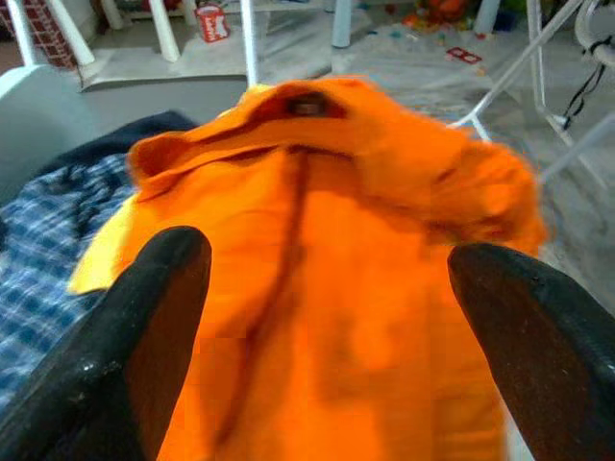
[INFO] lens-to-orange cloth at (328, 220) distance: 21 centimetres.
[INFO] lens-to-point at (377, 230) distance: 21 centimetres.
[INFO] lens-to-point at (555, 375) distance: 6 centimetres.
[INFO] lens-to-point at (175, 318) distance: 8 centimetres.
